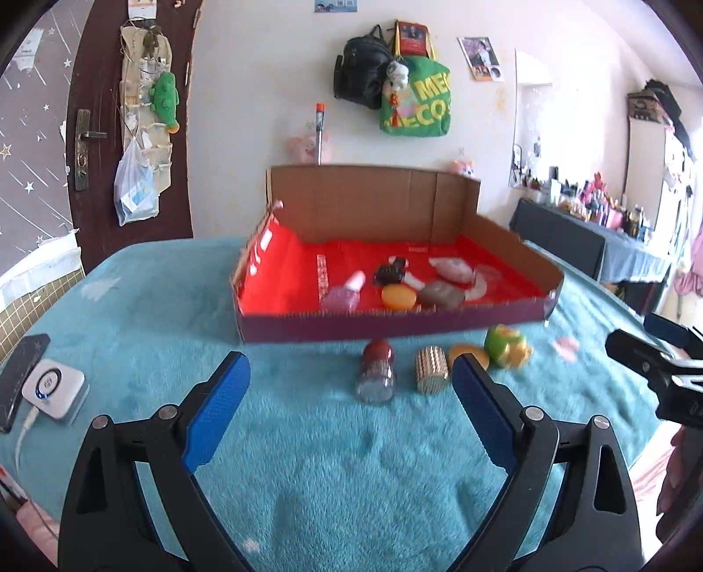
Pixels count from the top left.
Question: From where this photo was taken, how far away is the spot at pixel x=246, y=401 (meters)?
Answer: 0.176 meters.

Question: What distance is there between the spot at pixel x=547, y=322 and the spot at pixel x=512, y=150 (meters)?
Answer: 1.352 meters.

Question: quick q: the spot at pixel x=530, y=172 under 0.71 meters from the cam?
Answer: No.

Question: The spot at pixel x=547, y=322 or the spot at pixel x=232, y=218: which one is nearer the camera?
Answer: The spot at pixel x=547, y=322.

